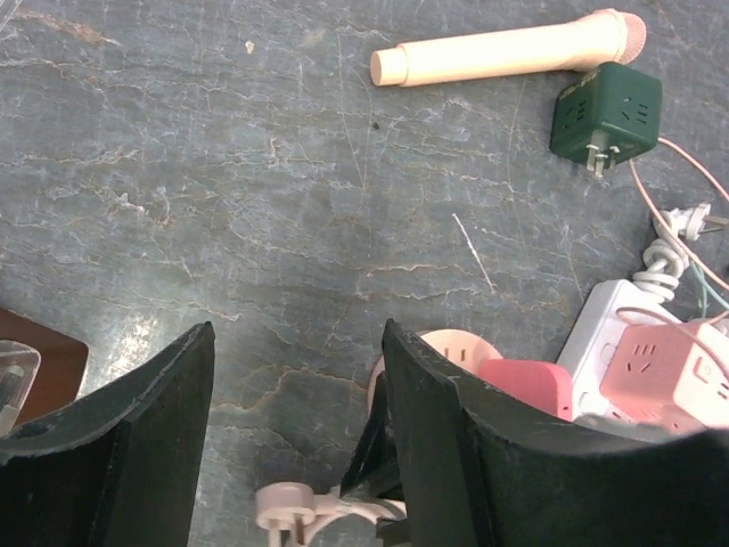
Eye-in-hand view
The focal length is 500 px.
Input: Should a rope on the green cube adapter at (605, 131) be pulled leftwards to centre it in the frame?
Output: yes
Input: To separate the green cube adapter at (605, 131) from the gripper, is it good advice to move the green cube adapter at (605, 131) toward the camera image's left?
Output: no
Input: If a vertical line through the gripper splits the frame and I delete the piece lacking the white adapter at (584, 356), is it the left or right piece that gets deleted?
Output: left
Input: After mirroring the image left-to-right, which would appear higher, the white adapter at (584, 356) or the beige cylinder at (571, 46)?
Output: the beige cylinder
Input: To spot the white adapter at (584, 356) near the beginning of an edge-to-edge sweep of the photo, should the sweep begin at the left or right edge?
Output: right
